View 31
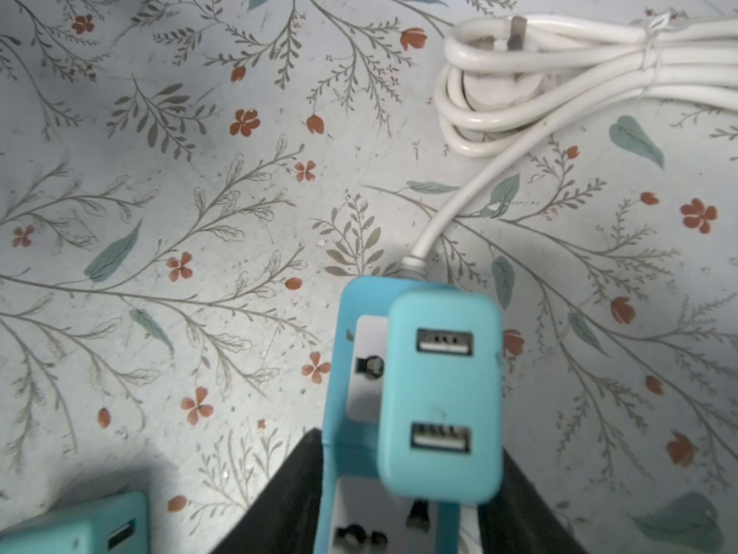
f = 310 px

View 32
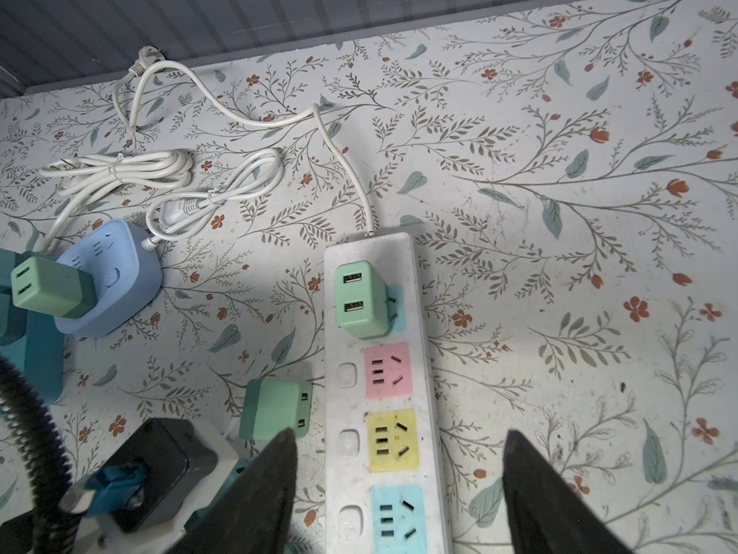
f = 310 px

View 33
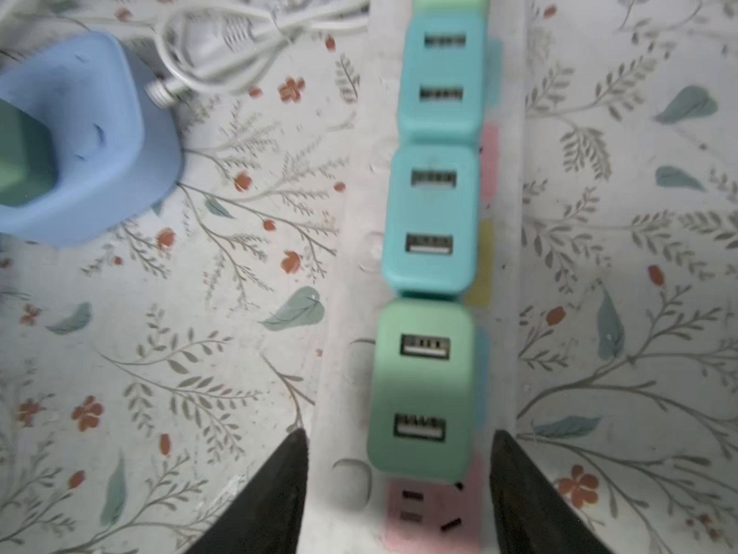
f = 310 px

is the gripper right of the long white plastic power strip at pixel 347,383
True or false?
true
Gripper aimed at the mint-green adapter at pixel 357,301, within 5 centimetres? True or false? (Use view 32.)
true
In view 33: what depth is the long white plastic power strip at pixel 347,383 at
12.3 centimetres
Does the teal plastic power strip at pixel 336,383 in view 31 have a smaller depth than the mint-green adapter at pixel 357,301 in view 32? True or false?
true
